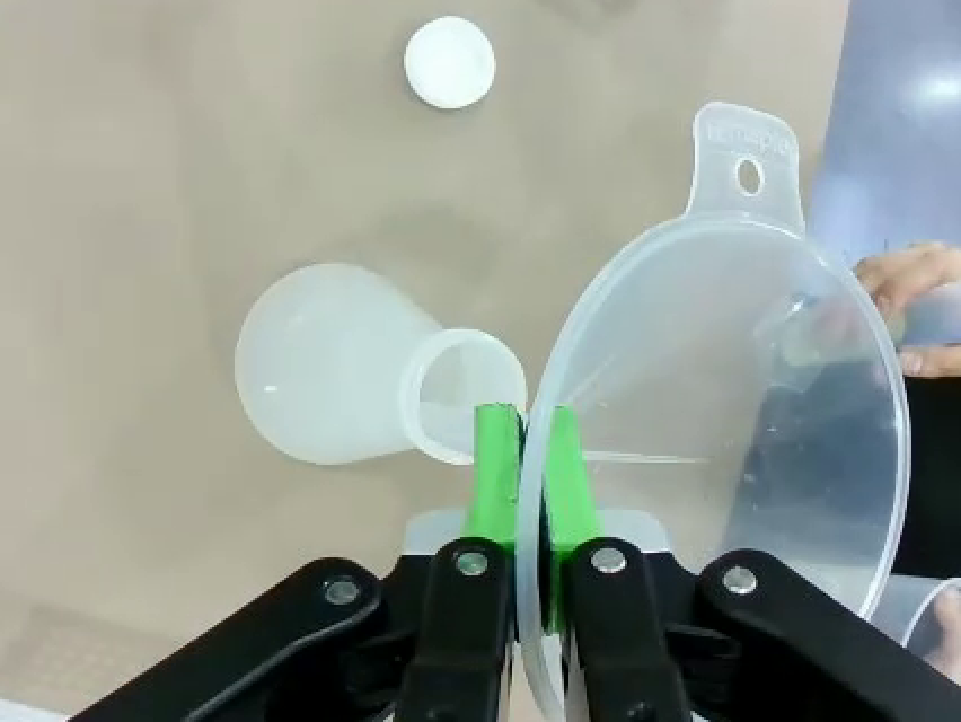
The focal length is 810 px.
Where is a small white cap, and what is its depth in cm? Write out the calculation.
Location: (447, 53)
Edge pixels: (429, 22), (471, 105)
Size in the image = sqrt((471 - 429)^2 + (105 - 22)^2) = 93 px
Real size ≈ 5.4 cm
Depth = focal length * real size / size in the image = 810 * 5.4 / 93 = 47.0 cm
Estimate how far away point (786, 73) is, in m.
0.619
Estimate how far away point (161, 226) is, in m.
0.385
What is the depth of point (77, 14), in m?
0.366
